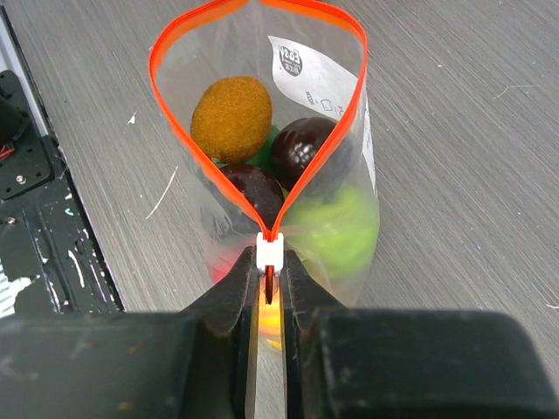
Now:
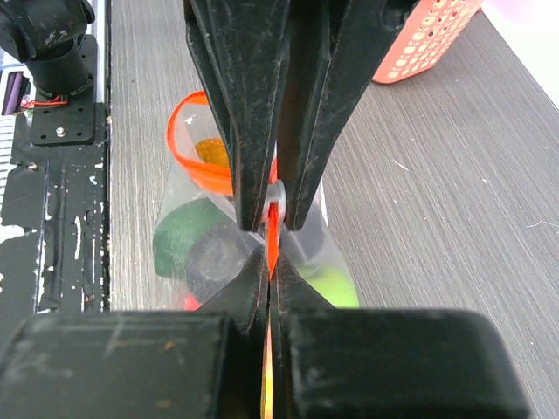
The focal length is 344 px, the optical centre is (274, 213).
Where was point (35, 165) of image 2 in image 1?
[13, 218]
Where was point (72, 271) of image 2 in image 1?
[84, 298]
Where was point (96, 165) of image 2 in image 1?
[66, 197]
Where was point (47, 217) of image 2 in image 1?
[44, 260]
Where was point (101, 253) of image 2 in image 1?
[102, 274]
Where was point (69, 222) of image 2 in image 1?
[64, 257]
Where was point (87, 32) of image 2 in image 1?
[3, 69]
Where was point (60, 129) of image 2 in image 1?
[19, 177]
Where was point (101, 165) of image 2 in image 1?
[70, 195]
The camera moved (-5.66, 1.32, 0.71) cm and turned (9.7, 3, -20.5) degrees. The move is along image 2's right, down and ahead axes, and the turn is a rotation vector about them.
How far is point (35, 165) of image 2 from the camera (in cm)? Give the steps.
Match in image 1: (13, 218)
Lens distortion: small
Corrected for the turn = (13, 218) rotated by (-9.7, -3, 20.5) degrees = (-9, 178)
Disparity in x = -9 − 35 = -44 px
Pixels from centre = -9 − 274 = -283 px
Depth = (focal length × move right − pixels from centre × move ahead) / disparity = (344 × (-5.66) − (-283) × 0.71) / (-44) = (-1947.04 − (-200.93)) / (-44) = -1746.11 / (-44) = 39.7 cm
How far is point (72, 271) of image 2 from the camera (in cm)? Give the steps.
Match in image 1: (84, 298)
Lens distortion: small
Corrected for the turn = (84, 298) rotated by (-9.7, -3, 20.5) degrees = (21, 283)
Disparity in x = 21 − 72 = -51 px
Pixels from centre = 21 − 274 = -253 px
Depth = (focal length × move right − pixels from centre × move ahead) / disparity = (344 × (-5.66) − (-253) × 0.71) / (-51) = (-1947.04 − (-179.63)) / (-51) = -1767.41 / (-51) = 34.7 cm
